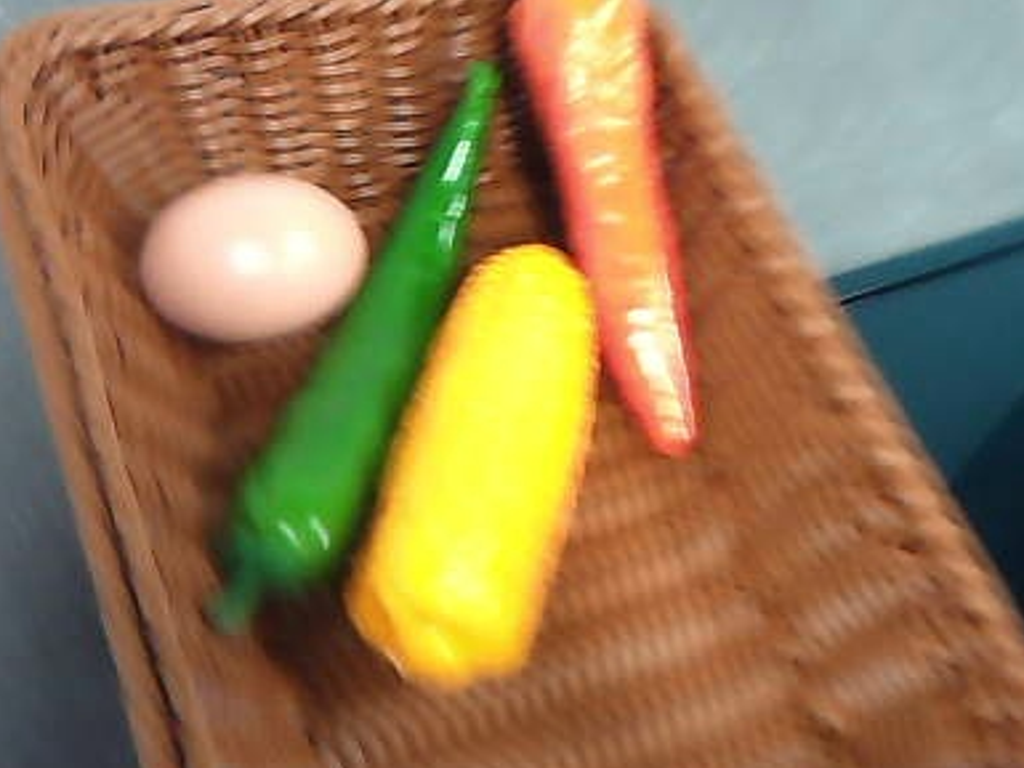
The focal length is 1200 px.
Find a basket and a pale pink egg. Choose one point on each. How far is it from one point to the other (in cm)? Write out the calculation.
Basket: at (698, 713), depth ≈ 33.2 cm
Pale pink egg: at (251, 256), depth ≈ 32.5 cm
Offset in the image plane ≈ 17.3 cm
Depth offset = 33.2 - 32.5 = 0.7 cm
Distance = sqrt(offset in the image plane^2 + depth offset^2) = sqrt(17.3^2 + 0.7^2) = 17.3 cm
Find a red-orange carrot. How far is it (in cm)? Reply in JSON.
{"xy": [621, 179], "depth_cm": 35.0}
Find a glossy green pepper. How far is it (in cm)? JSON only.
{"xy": [355, 391], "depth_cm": 32.0}
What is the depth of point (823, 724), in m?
0.335
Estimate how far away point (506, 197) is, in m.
0.397
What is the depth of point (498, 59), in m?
0.377
